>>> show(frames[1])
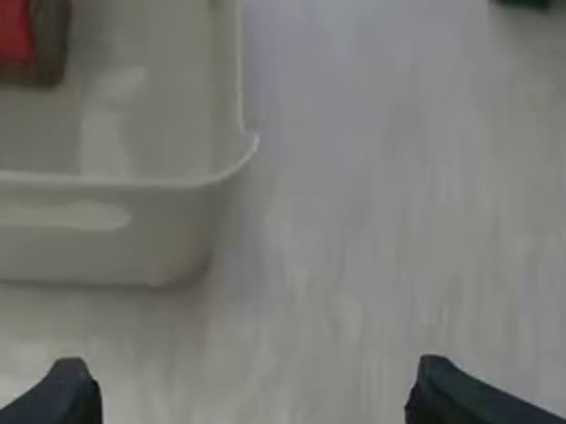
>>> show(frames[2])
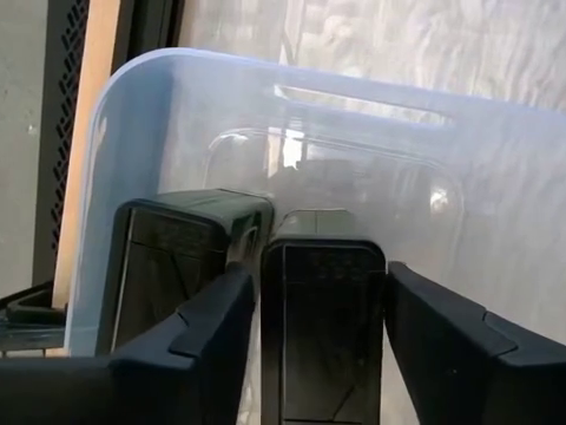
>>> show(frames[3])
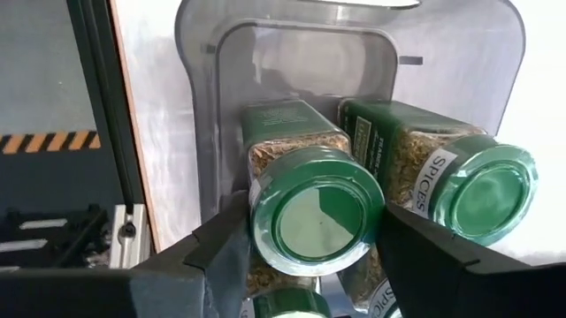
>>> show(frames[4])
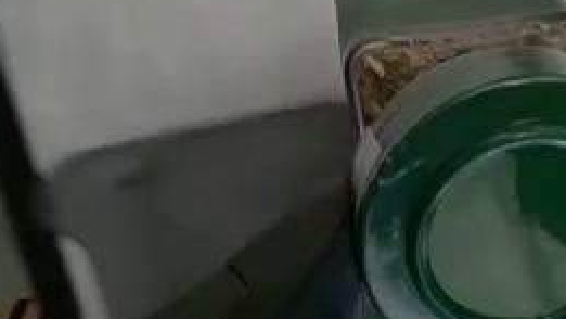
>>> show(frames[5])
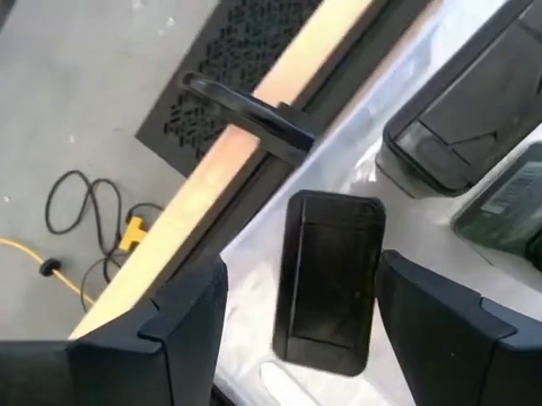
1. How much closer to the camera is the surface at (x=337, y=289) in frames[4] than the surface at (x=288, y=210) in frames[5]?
0.032 meters
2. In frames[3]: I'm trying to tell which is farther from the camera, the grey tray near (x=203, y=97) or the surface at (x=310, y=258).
the grey tray near (x=203, y=97)
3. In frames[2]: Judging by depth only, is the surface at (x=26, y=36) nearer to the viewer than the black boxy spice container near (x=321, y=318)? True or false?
false
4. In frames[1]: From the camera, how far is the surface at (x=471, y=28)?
0.397 meters
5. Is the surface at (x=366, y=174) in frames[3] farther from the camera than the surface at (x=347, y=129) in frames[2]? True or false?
false
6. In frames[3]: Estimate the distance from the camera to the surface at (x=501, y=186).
0.106 meters
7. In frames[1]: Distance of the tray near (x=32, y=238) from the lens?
0.223 meters
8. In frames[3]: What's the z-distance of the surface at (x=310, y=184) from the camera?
0.088 meters
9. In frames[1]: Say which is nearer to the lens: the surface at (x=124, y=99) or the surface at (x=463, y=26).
the surface at (x=124, y=99)
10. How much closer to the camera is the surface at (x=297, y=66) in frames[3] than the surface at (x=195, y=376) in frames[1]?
0.070 meters
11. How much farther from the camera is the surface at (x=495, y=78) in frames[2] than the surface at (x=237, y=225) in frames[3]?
0.084 meters
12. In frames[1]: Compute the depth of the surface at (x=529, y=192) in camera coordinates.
0.341 meters
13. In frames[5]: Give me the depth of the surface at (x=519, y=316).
0.066 meters
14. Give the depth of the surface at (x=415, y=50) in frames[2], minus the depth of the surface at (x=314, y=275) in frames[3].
0.069 meters
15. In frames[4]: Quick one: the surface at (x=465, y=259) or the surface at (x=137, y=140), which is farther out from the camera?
the surface at (x=137, y=140)
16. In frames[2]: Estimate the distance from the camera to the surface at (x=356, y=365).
0.095 meters
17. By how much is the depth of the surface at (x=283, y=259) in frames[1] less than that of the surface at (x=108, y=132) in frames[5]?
0.960 meters
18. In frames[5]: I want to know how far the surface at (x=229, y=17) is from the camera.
0.518 meters
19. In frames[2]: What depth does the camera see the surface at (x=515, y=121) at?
0.167 meters
